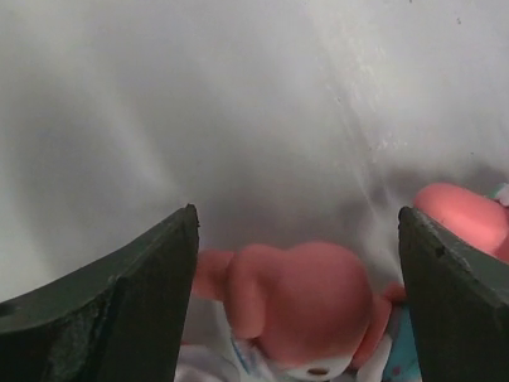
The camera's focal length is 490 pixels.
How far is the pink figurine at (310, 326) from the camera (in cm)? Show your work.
Real size ≈ 3.7 cm
Opposite edges: (300, 378), (327, 243)
Size in the image = sqrt((327 - 300)^2 + (378 - 243)^2) = 138 px
Distance from the camera = focal length * real size / size in the image = 490 * 3.7 / 138 = 13.1 cm
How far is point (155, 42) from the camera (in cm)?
15.0
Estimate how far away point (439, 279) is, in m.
0.106
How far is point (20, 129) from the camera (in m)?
0.146
